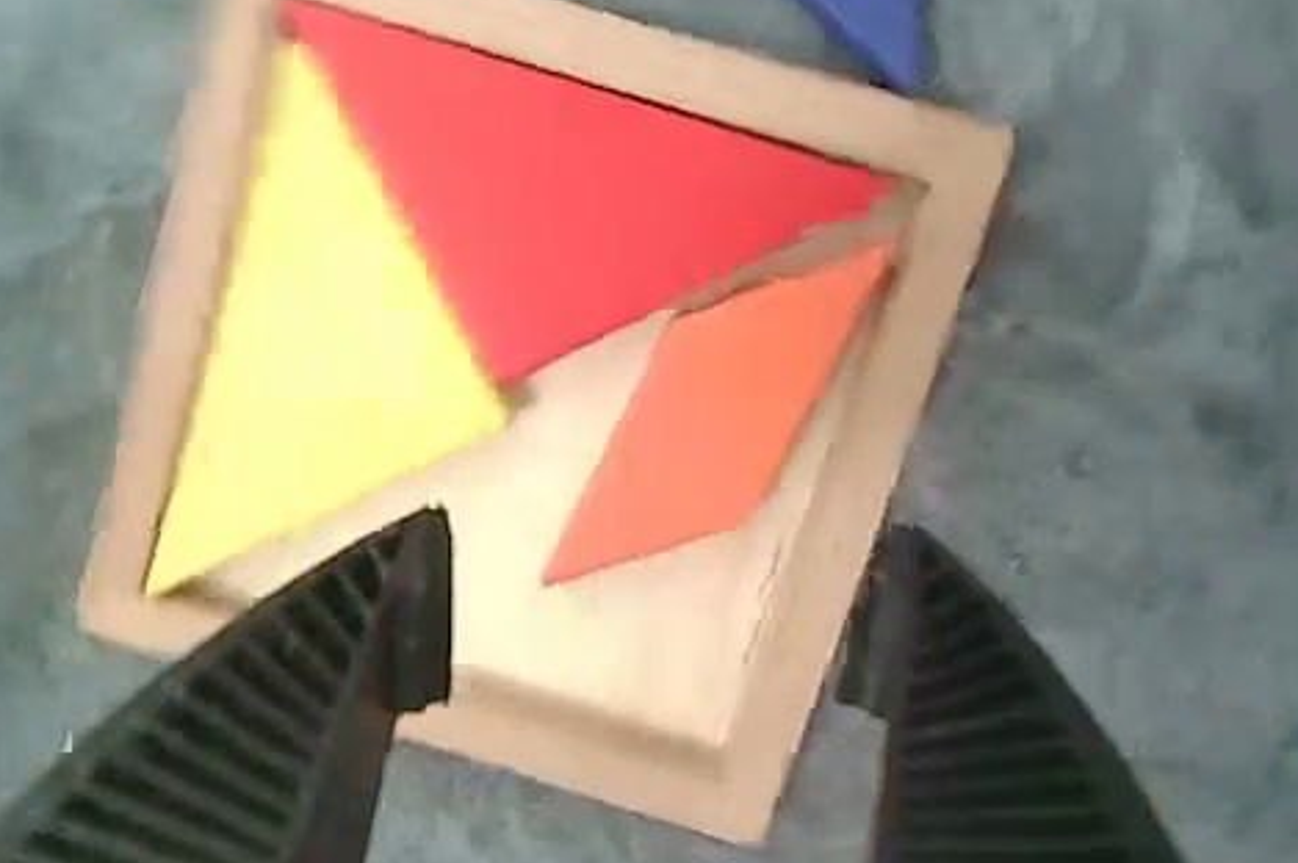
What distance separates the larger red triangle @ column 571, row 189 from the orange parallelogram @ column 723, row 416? ~0.042 m
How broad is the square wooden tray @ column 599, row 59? ~0.124 m
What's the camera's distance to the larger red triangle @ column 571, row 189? ~0.190 m
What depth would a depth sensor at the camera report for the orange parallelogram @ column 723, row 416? ~0.194 m
